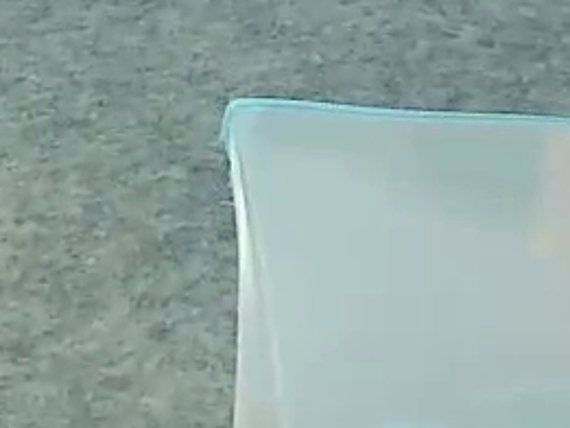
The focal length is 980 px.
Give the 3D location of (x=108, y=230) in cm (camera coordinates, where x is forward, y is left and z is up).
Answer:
(26.3, 4.7, -0.5)

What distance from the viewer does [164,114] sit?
29.2cm

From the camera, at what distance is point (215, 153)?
280 millimetres

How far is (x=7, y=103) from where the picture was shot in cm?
29.9

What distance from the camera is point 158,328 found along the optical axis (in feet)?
0.790

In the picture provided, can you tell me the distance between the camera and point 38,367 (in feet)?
0.773

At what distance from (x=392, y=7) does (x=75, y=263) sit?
0.438ft

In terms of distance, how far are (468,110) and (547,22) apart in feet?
0.158

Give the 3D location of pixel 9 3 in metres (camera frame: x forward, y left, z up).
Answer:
(0.332, 0.089, 0.068)

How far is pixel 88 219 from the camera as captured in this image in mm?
267

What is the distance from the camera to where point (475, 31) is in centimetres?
30.9

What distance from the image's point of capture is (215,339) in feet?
0.778

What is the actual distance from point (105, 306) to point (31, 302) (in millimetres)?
19

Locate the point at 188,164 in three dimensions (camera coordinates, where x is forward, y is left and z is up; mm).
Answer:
(278, 27, 13)

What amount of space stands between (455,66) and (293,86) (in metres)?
0.049

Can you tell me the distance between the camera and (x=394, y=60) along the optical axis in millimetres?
302
